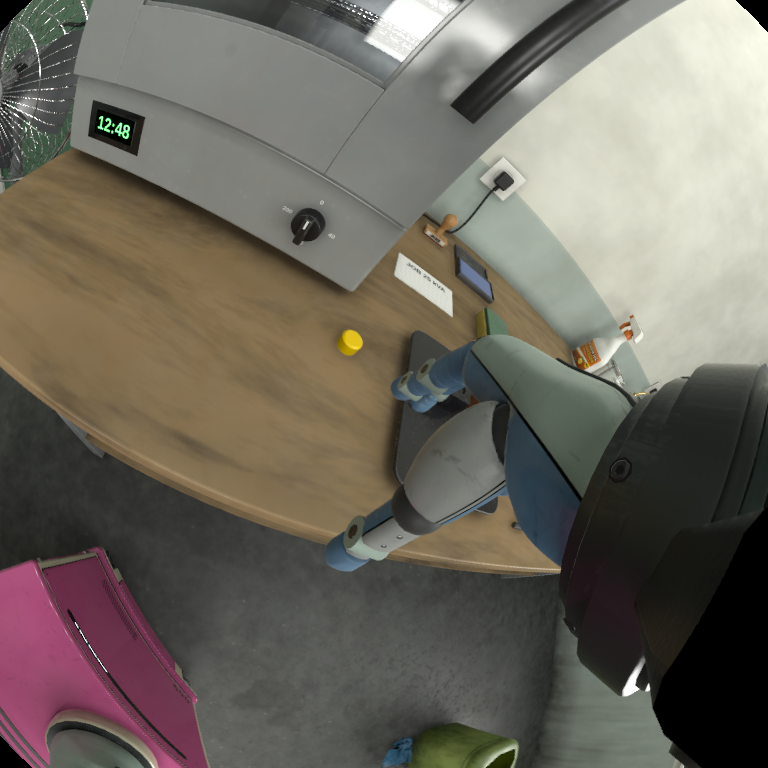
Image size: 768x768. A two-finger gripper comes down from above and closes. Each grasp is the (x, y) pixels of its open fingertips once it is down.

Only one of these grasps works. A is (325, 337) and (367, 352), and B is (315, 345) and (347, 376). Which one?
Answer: A

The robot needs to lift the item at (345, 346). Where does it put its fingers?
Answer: [[332, 330], [362, 359]]

